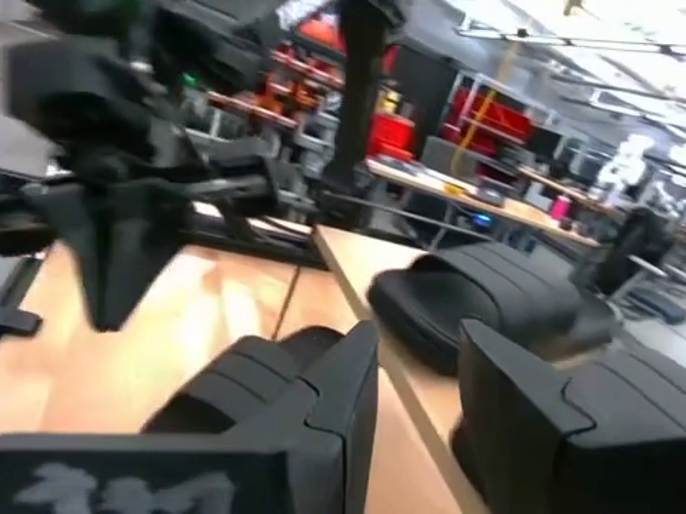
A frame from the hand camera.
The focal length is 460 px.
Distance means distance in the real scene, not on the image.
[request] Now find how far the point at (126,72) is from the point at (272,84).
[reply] That's roughly 203.9cm.
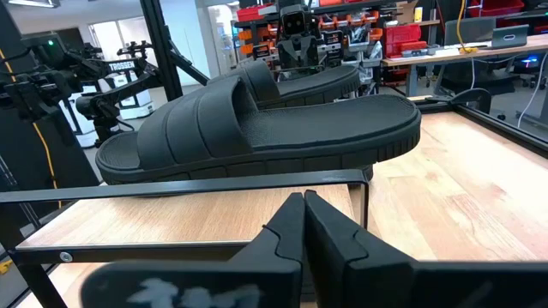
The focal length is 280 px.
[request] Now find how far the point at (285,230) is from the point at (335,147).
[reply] That's roughly 12.4cm.
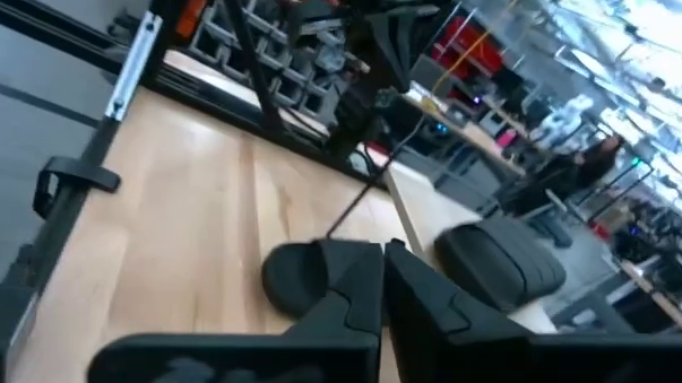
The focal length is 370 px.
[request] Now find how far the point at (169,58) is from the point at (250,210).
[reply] That's roughly 31.4cm.
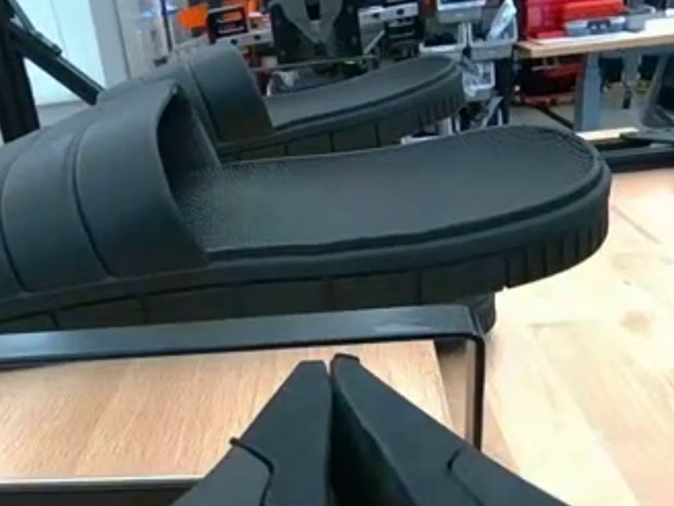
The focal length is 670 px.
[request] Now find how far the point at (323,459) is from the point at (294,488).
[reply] That's roughly 0.8cm.
